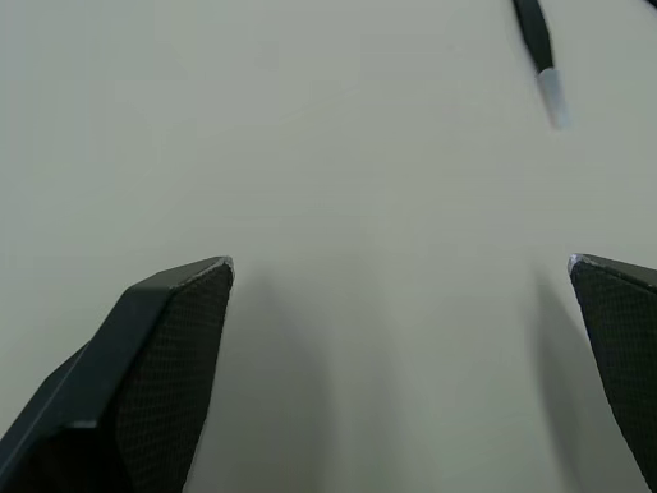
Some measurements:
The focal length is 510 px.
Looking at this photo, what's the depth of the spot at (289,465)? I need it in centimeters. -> approximately 9.2 centimeters
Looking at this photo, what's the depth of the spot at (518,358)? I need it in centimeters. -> approximately 10.1 centimeters
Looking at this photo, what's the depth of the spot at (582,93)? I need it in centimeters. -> approximately 15.3 centimeters
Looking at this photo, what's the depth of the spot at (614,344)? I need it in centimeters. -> approximately 8.2 centimeters
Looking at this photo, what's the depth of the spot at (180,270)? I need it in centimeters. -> approximately 9.0 centimeters
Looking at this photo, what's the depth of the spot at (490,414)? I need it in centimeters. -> approximately 9.6 centimeters
